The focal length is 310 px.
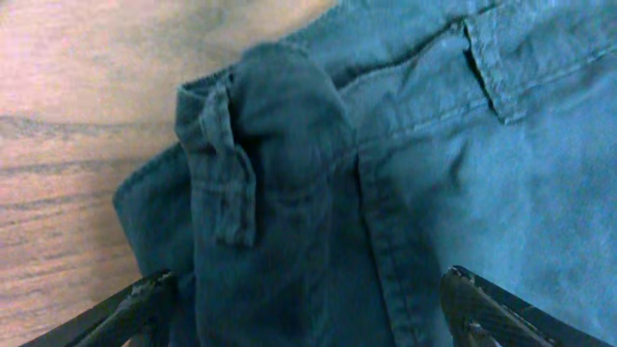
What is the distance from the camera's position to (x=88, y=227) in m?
0.110

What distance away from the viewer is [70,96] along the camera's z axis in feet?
0.385

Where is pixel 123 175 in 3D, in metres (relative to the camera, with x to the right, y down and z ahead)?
(-0.069, 0.001, 0.115)

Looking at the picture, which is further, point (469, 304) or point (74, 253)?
point (74, 253)

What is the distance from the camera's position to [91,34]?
4.86 inches

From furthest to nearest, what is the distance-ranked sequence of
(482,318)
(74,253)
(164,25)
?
(164,25) > (74,253) > (482,318)

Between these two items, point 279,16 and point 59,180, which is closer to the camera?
point 59,180

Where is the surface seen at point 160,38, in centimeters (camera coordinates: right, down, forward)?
(-6.2, -5.6, 12.8)

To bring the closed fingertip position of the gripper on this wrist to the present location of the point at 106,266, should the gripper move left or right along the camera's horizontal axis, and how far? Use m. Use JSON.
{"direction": "left", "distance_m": 0.071}

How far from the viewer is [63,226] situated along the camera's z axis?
0.108 metres

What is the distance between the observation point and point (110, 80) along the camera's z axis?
12.1 centimetres

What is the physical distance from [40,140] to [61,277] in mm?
50

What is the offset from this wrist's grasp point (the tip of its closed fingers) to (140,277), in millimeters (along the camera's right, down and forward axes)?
(-59, 3, 14)

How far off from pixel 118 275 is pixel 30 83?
0.260ft

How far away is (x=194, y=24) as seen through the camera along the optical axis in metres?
0.131

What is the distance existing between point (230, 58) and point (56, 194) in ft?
0.270

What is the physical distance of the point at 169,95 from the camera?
0.124 metres

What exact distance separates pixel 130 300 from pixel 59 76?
97 mm

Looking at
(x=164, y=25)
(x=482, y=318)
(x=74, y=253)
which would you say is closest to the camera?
(x=482, y=318)

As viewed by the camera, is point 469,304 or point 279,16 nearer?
point 469,304

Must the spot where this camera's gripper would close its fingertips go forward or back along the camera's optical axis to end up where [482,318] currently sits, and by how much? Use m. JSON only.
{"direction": "back", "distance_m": 0.022}

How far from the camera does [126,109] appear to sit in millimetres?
120

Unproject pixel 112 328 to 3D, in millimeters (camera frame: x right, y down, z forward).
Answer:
(-42, 33, 66)

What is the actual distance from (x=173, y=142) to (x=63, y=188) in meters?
0.041

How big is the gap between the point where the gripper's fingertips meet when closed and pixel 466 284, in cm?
4.4

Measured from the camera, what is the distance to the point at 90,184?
0.369 feet

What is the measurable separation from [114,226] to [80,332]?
2.34 inches
